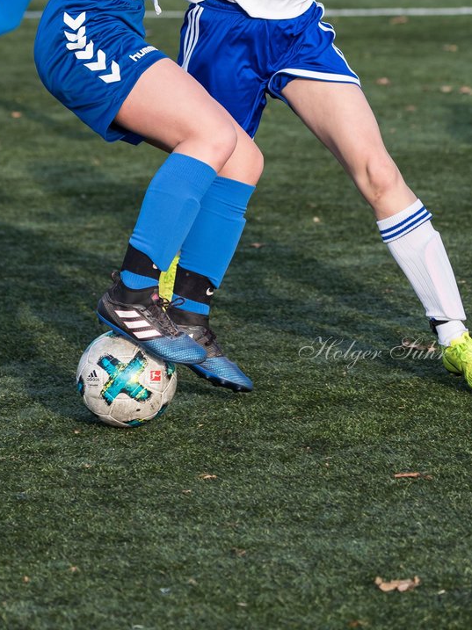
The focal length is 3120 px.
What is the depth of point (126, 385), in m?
8.055
